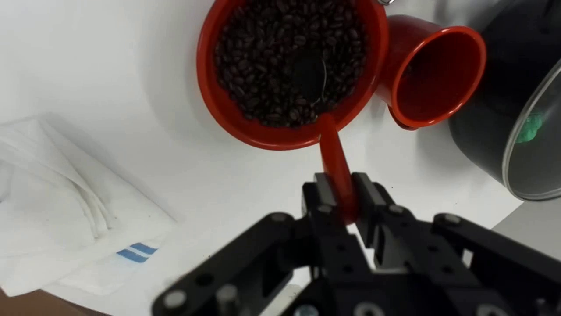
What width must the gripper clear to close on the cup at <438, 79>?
I'd put it at 9.0 cm.
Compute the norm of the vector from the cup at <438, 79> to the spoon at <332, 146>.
Approximately 20.0 cm.
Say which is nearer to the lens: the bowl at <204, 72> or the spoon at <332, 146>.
The spoon sits closer.
